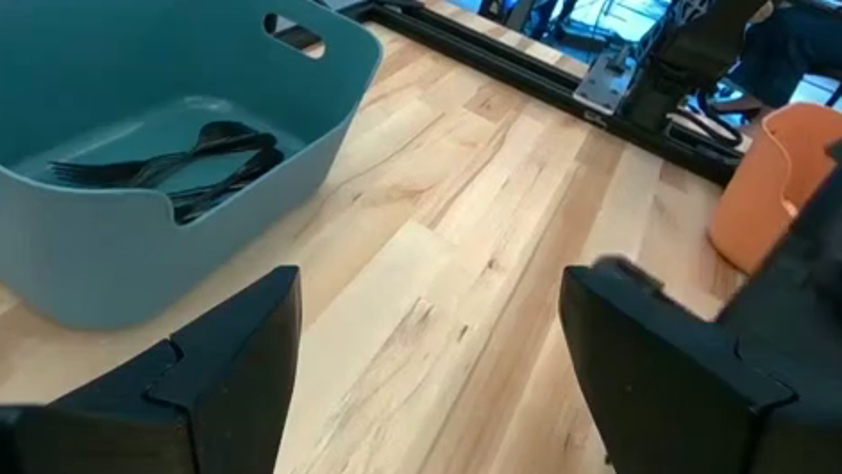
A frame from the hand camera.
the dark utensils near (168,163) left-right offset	Left by 16.7 cm
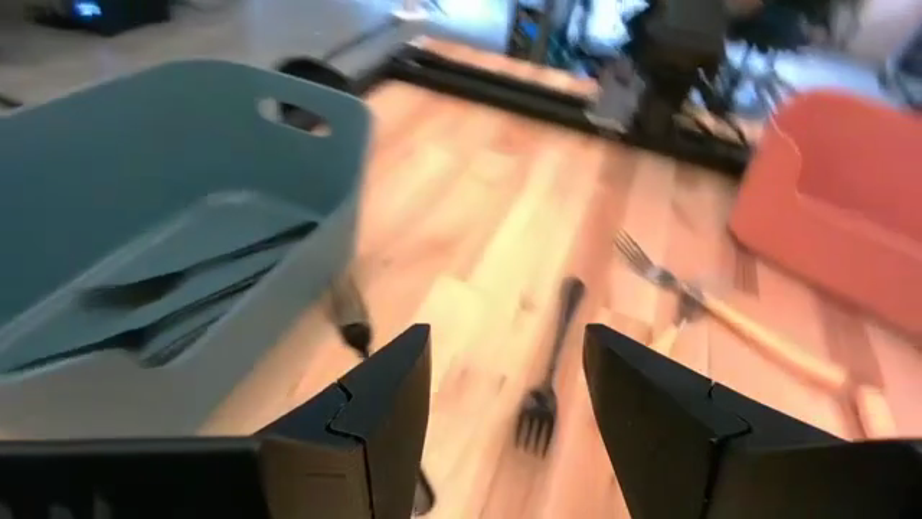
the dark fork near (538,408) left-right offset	Right by 3.7 cm
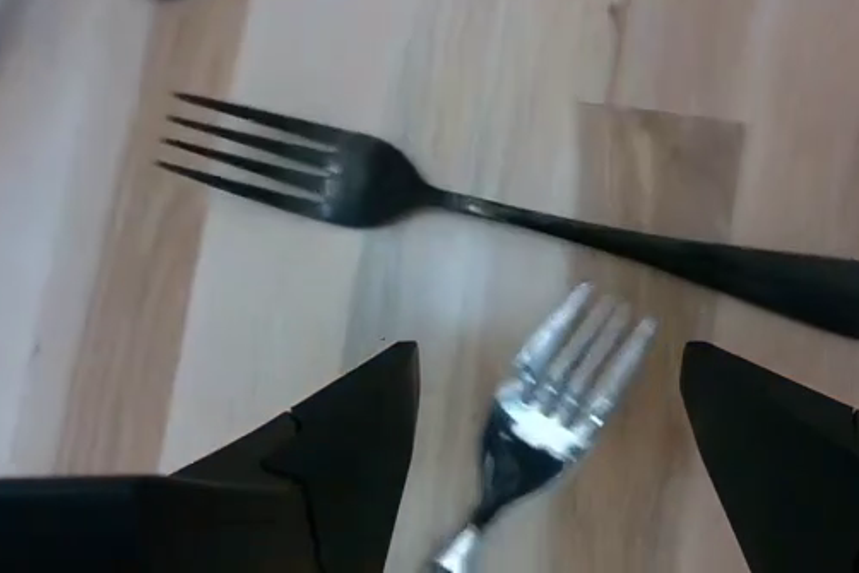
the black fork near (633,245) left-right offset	Right by 2.1 cm
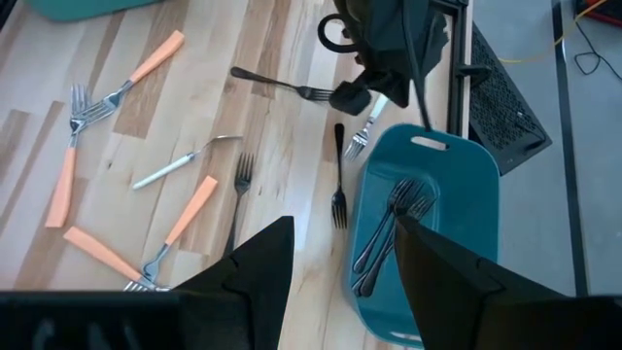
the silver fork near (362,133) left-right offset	Right by 6.9 cm
